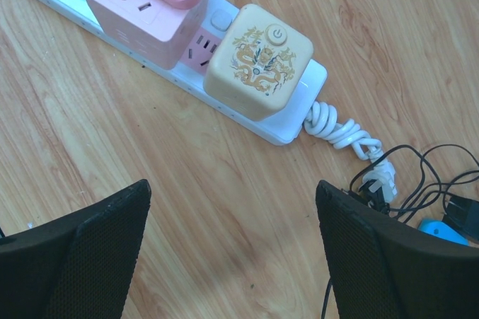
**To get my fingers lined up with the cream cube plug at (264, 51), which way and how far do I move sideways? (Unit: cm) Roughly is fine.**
Right 2 cm

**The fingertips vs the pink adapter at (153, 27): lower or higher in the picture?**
Lower

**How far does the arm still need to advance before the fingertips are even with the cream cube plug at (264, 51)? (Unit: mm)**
90 mm

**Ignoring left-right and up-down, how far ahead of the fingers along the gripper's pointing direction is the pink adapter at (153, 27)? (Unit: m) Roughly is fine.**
0.09 m

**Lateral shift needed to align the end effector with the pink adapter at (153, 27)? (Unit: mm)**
Left 48 mm

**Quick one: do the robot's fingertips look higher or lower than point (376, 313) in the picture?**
Higher

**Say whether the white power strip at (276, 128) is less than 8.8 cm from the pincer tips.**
No

